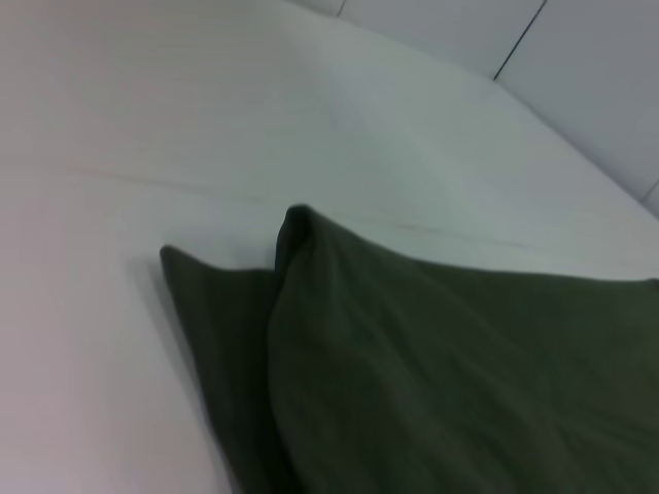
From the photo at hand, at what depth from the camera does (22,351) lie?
254mm

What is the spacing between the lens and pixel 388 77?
89.3 centimetres

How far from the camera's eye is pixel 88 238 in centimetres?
32.6

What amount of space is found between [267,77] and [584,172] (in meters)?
0.581

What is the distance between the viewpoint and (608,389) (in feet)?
1.454

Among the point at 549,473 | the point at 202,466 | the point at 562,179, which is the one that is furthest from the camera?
the point at 562,179

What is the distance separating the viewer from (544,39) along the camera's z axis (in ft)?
3.888

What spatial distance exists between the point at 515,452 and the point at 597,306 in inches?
10.73

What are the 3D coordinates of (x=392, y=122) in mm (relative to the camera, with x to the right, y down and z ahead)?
(81, -151, 734)

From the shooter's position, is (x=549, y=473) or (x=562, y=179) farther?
(x=562, y=179)

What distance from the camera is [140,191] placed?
381 mm

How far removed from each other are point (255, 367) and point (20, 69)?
0.929 ft

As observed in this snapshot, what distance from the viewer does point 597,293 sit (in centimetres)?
59.3

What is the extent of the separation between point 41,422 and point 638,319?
1.732 feet

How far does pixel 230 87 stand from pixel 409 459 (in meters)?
0.397

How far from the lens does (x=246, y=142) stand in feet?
1.663

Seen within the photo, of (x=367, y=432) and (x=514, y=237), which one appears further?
(x=514, y=237)

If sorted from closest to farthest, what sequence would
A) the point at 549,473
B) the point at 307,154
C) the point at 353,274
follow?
the point at 549,473, the point at 353,274, the point at 307,154

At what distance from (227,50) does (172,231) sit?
36.0 cm

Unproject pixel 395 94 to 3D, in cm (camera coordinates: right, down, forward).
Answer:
(9.7, -21.1, 84.2)

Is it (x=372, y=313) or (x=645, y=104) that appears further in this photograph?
(x=645, y=104)

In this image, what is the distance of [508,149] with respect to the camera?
88.5 cm

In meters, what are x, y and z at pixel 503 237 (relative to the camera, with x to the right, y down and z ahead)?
(0.173, -0.014, 0.604)
